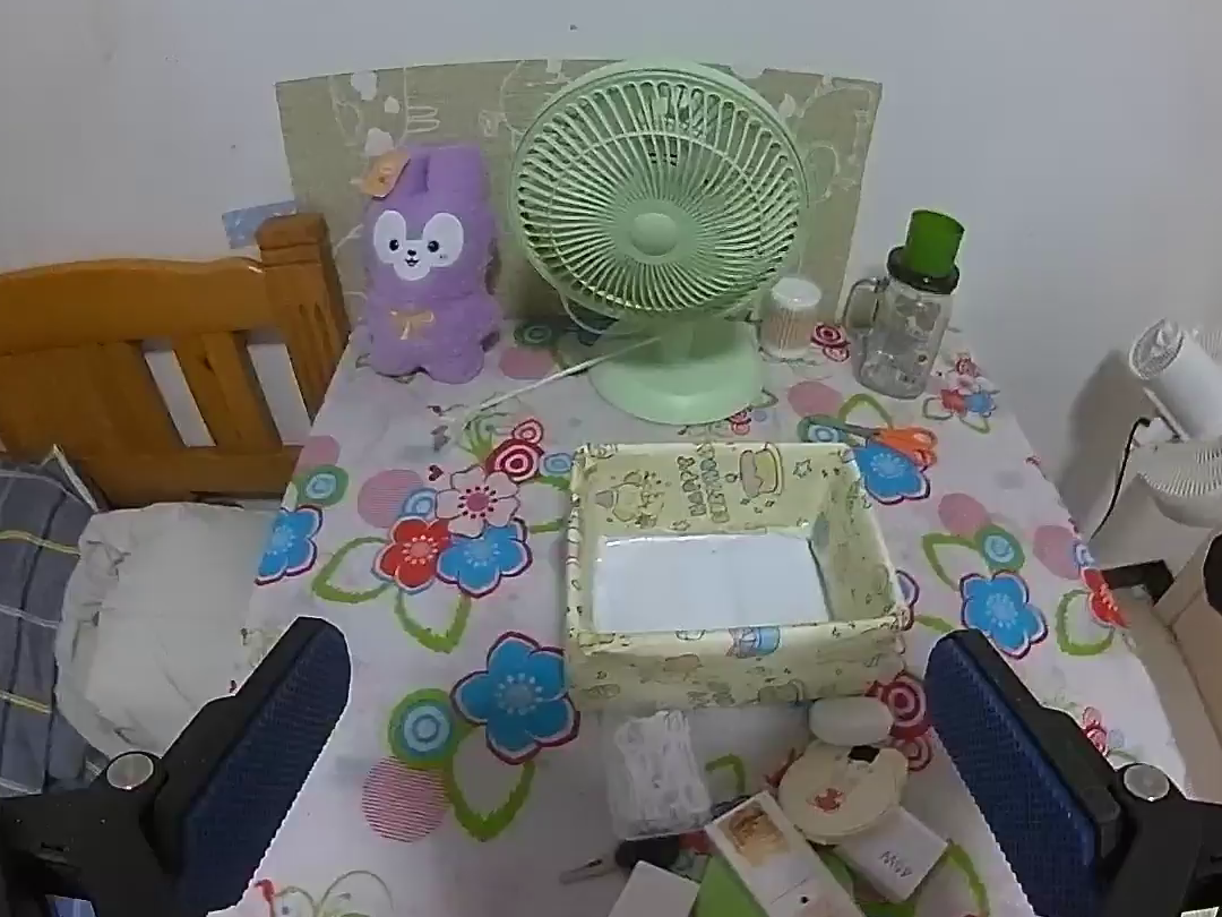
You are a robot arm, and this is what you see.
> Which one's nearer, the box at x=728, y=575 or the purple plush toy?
box
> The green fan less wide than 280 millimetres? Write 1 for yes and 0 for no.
1
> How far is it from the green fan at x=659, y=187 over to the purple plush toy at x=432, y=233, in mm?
260
